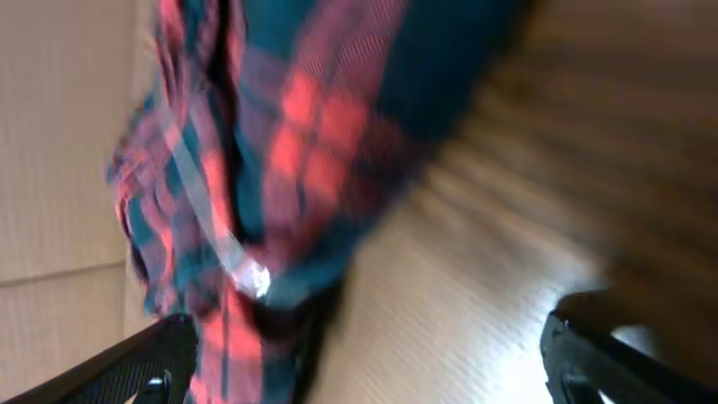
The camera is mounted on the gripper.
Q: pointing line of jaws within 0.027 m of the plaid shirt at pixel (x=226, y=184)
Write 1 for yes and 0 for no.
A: 0
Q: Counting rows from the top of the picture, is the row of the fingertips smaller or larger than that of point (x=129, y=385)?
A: The row number is smaller for the fingertips.
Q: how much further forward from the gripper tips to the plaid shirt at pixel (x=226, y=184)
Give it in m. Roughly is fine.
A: Looks like 0.04 m.
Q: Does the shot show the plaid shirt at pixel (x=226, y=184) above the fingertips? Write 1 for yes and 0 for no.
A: 1.
